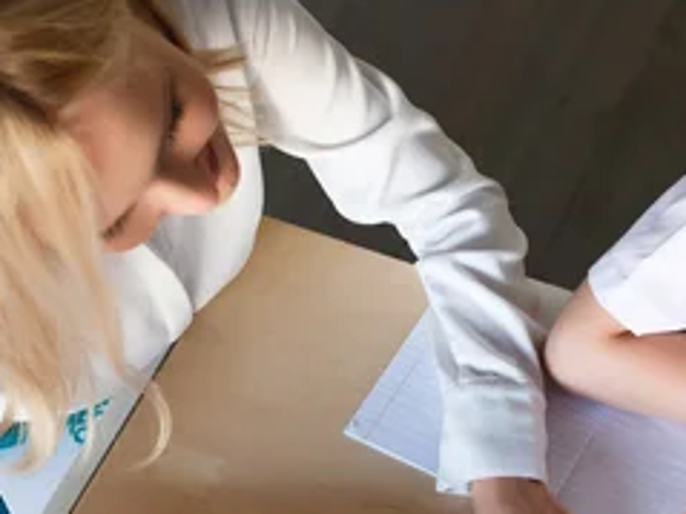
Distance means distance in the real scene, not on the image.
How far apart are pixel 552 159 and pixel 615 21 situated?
30cm

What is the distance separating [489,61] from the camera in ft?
7.69

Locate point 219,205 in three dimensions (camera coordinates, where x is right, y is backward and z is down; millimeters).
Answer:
(-91, -1121, -38)

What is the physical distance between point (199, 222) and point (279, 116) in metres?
0.13

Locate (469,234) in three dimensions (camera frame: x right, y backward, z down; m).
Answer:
(0.11, -1.26, -0.02)

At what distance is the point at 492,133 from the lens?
2.26 meters

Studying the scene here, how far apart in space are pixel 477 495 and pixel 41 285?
347mm

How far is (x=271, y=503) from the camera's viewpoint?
1.12 meters

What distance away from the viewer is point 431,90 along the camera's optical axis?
2.32 m

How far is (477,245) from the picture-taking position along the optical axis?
125 centimetres

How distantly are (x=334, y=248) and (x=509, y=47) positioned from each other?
3.81 ft

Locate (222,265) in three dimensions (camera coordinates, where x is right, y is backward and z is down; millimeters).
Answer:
(-100, -1259, 8)

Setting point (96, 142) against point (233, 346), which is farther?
point (233, 346)

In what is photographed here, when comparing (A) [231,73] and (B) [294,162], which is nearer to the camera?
(A) [231,73]

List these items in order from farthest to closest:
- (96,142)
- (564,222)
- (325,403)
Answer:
(564,222) → (325,403) → (96,142)

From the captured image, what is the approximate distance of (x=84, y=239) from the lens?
1.00 m

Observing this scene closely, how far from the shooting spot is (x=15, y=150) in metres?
0.93

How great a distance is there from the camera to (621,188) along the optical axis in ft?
7.14

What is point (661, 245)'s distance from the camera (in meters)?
1.16

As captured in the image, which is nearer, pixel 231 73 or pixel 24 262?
pixel 24 262

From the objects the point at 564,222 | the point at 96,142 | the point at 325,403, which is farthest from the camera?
the point at 564,222

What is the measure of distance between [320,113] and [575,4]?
121 centimetres

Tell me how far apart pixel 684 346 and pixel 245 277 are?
1.23ft
